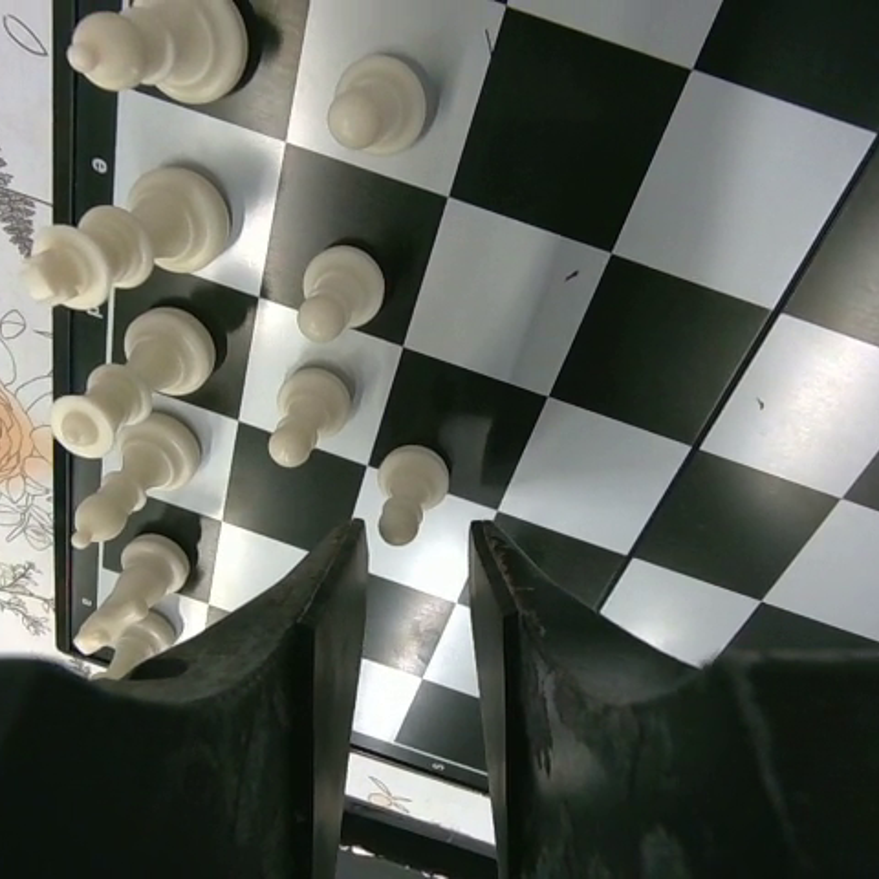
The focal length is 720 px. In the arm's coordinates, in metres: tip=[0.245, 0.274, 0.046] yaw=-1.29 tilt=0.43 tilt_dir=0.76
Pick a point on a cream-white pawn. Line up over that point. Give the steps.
Cream-white pawn: at (411, 475)
Going straight down, the gripper lands at: (412, 540)
Error right in the image ~ -0.003 m
Error up in the image ~ 0.009 m
Image right, in the arm's axes = (cos(yaw), sin(yaw)) = (cos(-1.29), sin(-1.29)) = (0.277, -0.961)
Image up, in the arm's axes = (-sin(yaw), cos(yaw)) = (0.961, 0.277)
Move = error right * image right + error up * image up = -0.003 * (0.277, -0.961) + 0.009 * (0.961, 0.277) = (0.008, 0.005) m
New position = tip + move = (0.245, 0.274) + (0.008, 0.005) = (0.253, 0.279) m
Distance to move = sqrt(0.008**2 + 0.005**2) = 0.009 m
Lined up to begin with (within 0.02 m)? 0.009 < 0.02, so yes
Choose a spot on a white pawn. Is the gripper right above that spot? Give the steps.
White pawn: at (379, 105)
Going straight down, the gripper lands at: (412, 540)
Error right in the image ~ -0.005 m
Error up in the image ~ 0.081 m
Image right, in the arm's axes = (cos(yaw), sin(yaw)) = (cos(-1.29), sin(-1.29)) = (0.277, -0.961)
Image up, in the arm's axes = (-sin(yaw), cos(yaw)) = (0.961, 0.277)
Move = error right * image right + error up * image up = -0.005 * (0.277, -0.961) + 0.081 * (0.961, 0.277) = (0.076, 0.027) m
New position = tip + move = (0.245, 0.274) + (0.076, 0.027) = (0.321, 0.301) m
Distance to move = sqrt(0.076**2 + 0.027**2) = 0.081 m
Lined up (within 0.02 m)? 0.081 >= 0.02, so no
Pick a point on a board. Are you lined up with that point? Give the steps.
Board: at (683, 337)
Going straight down, the gripper lands at: (412, 540)
Error right in the image ~ 0.050 m
Error up in the image ~ 0.041 m
Image right, in the arm's axes = (cos(yaw), sin(yaw)) = (cos(-1.29), sin(-1.29)) = (0.277, -0.961)
Image up, in the arm's axes = (-sin(yaw), cos(yaw)) = (0.961, 0.277)
Move = error right * image right + error up * image up = 0.050 * (0.277, -0.961) + 0.041 * (0.961, 0.277) = (0.053, -0.037) m
New position = tip + move = (0.245, 0.274) + (0.053, -0.037) = (0.298, 0.237) m
Distance to move = sqrt(0.053**2 + (-0.037)**2) = 0.065 m
Lined up (within 0.02 m)? 0.065 >= 0.02, so no
